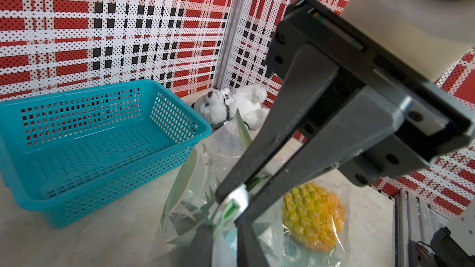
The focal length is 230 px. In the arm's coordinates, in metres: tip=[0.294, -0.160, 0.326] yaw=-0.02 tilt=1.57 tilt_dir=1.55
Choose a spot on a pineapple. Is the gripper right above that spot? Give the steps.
Pineapple: at (312, 208)
Spot straight below the gripper: (223, 235)
Error right in the image ≈ 0.224 m
Error up in the image ≈ 0.242 m
Image right, in the arm's axes = (cos(yaw), sin(yaw)) = (cos(-0.02), sin(-0.02)) = (1.000, -0.020)
Image up, in the arm's axes = (-sin(yaw), cos(yaw)) = (0.020, 1.000)
Move = error right × image right + error up × image up = 0.224 × (1.000, -0.020) + 0.242 × (0.020, 1.000) = (0.229, 0.238) m
New position = tip + move = (0.294, -0.160) + (0.229, 0.238) = (0.523, 0.078) m
Length of the move = √(0.229² + 0.238²) = 0.330 m
Lined up (within 0.02 m)? 0.330 ≥ 0.02, so no
